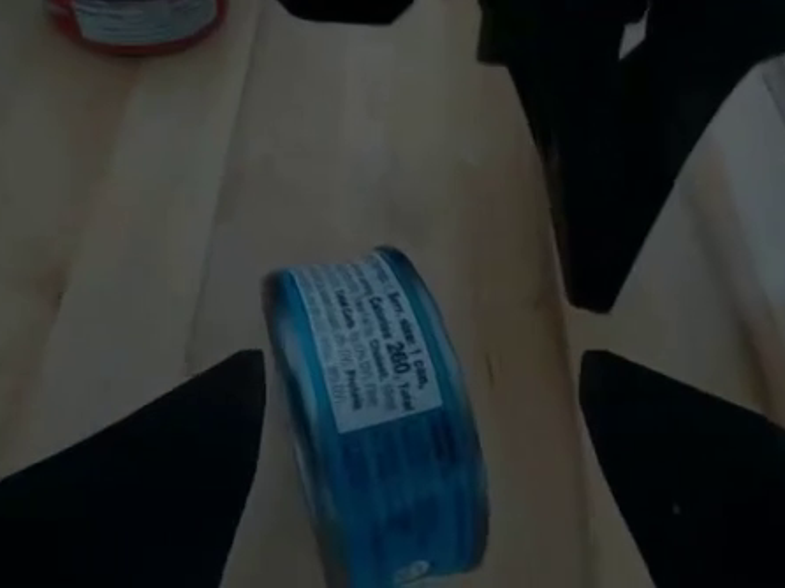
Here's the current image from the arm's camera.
Cam view up-or-down from the gripper axis for the blue-labelled tin at (x=389, y=448): Down.
Cam view up-or-down from the gripper axis for the red-labelled can at (x=139, y=4): Up.
the red-labelled can at (x=139, y=4) offset from gripper (L/R): 4.3 inches left.
the red-labelled can at (x=139, y=4) ahead of fingertips along the gripper's axis: 6.5 inches.
the blue-labelled tin at (x=389, y=448) lateral offset from jaws: 0.3 inches left.
the blue-labelled tin at (x=389, y=448) camera depth: 4.2 inches.
